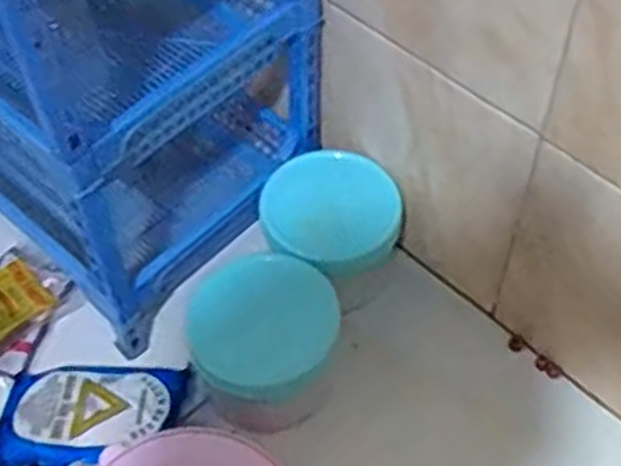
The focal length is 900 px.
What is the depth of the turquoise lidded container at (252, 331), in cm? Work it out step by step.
Edge pixels: (261, 251), (261, 432)
Physical span ≈ 15.8 cm
Span in the image = 432 - 251 = 181 px
Distance = focal length * physical span / span in the image = 900 * 15.8 / 181 = 78.6 cm
